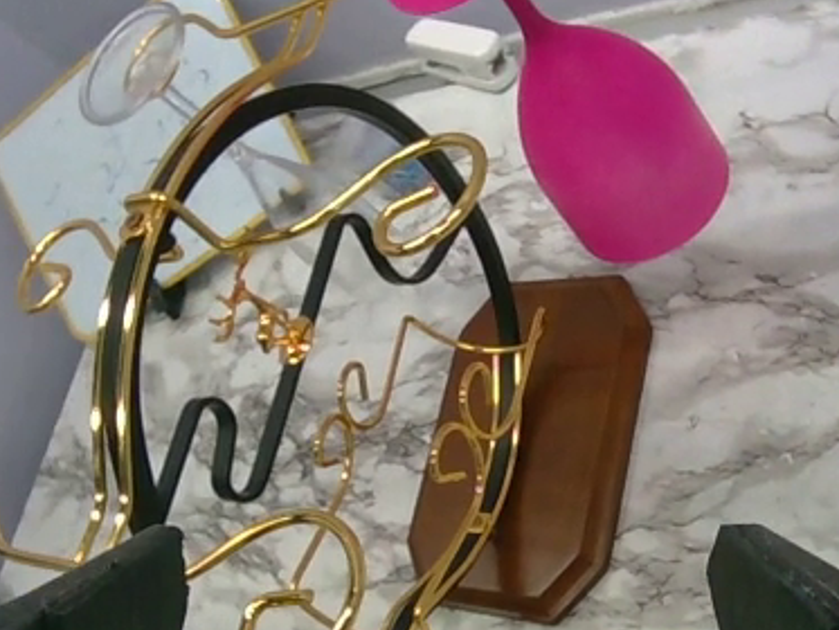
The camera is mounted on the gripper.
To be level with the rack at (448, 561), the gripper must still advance 173 millimeters.
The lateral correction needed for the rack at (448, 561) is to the left.
